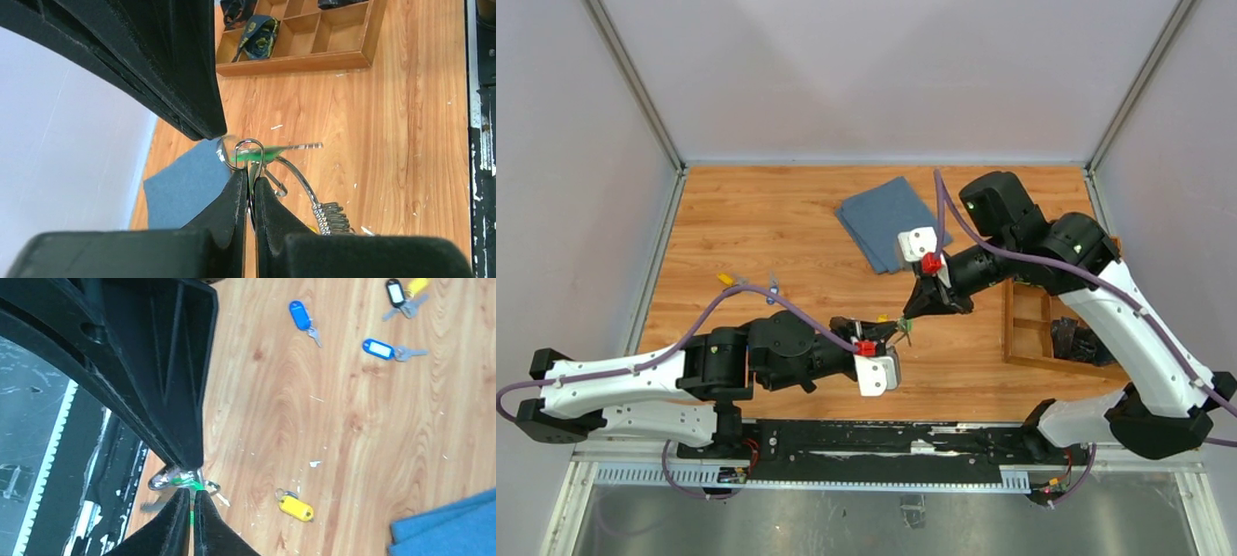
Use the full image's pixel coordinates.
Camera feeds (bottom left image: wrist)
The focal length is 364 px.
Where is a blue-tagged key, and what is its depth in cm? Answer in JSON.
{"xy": [299, 314], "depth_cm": 53.2}
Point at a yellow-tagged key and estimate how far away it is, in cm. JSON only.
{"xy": [419, 282], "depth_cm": 54.7}
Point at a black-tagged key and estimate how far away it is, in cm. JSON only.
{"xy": [394, 292], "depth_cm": 54.5}
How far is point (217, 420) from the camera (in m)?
0.506
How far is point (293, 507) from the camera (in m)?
0.484
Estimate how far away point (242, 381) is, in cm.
51.7
